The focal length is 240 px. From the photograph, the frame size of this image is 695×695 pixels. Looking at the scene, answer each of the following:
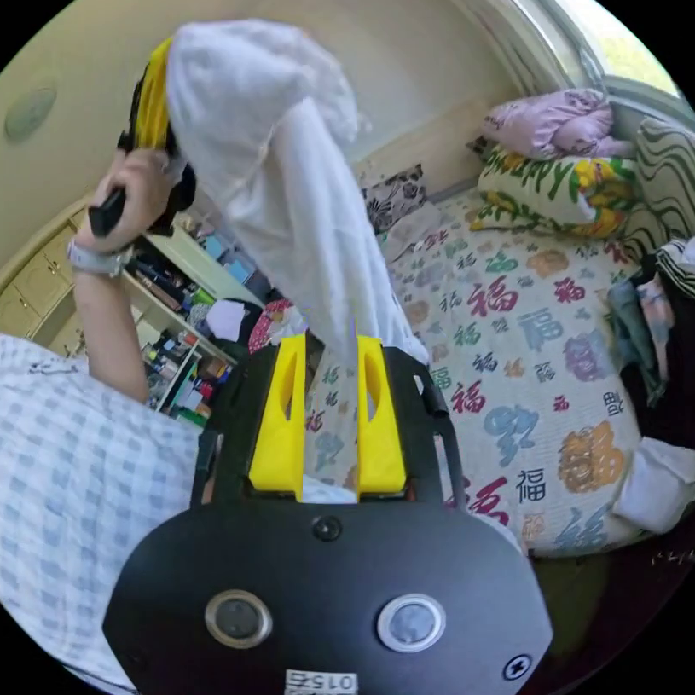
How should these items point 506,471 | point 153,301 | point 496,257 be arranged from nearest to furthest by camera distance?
point 506,471 < point 496,257 < point 153,301

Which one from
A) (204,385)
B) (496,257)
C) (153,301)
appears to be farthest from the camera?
(204,385)

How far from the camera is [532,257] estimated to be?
749mm

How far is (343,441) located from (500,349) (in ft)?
1.96

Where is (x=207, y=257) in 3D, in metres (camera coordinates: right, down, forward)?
(-1.511, -0.990, 2.224)

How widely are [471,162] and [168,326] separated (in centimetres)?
305.2

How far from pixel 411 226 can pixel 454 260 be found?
0.57m

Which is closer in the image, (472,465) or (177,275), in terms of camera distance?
(472,465)

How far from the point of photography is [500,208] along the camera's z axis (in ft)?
3.06

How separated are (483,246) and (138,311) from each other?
303.4 cm

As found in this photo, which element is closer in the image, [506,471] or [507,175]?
[506,471]

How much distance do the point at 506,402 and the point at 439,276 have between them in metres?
0.68

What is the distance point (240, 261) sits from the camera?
2724mm

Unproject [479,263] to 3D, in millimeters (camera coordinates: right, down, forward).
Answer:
(583, -364, 929)

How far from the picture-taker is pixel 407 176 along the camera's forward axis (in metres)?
1.43

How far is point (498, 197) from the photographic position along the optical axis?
909mm

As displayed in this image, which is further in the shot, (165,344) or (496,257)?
(165,344)

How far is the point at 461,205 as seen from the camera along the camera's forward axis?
1.30 meters

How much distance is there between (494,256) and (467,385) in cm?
62.1

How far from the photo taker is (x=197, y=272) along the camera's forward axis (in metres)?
2.10

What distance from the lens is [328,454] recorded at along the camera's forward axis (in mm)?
792

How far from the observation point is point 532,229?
2.696 ft

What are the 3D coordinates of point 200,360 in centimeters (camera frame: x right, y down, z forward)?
(-153.5, 13.6, 222.1)
